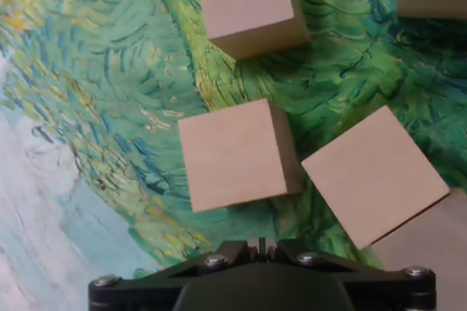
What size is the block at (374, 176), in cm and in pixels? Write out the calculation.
Actual size ~ 5.9 cm
Endpoints: (344, 132), (404, 221)
Size in the image = sqrt((404 - 344)**2 + (221 - 132)**2) = 107 px
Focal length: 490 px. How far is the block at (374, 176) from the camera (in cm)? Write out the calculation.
Depth = focal length * actual size / size in the image = 490 * 5.9 / 107 = 27.0 cm
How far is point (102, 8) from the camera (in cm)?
39.7
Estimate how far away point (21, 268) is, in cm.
38.3
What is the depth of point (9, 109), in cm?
40.5
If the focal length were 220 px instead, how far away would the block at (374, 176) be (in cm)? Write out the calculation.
Depth = focal length * actual size / size in the image = 220 * 5.9 / 107 = 12.1 cm
